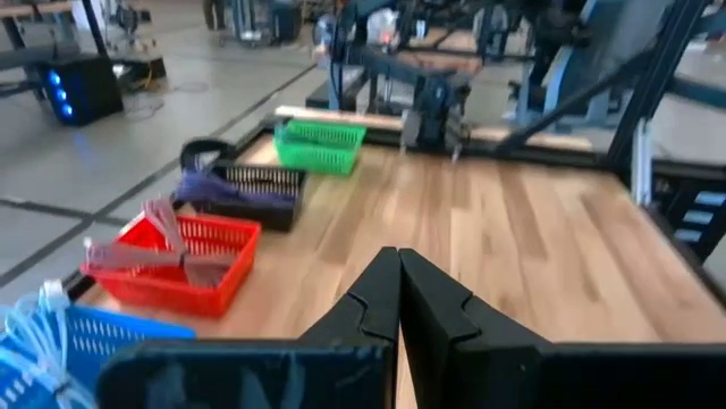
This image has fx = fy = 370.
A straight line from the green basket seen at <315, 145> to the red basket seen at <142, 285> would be 38 cm long.
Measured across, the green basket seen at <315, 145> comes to 15 cm.
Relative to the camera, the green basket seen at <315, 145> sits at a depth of 66 cm.
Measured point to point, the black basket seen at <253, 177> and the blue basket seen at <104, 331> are 31 cm apart.
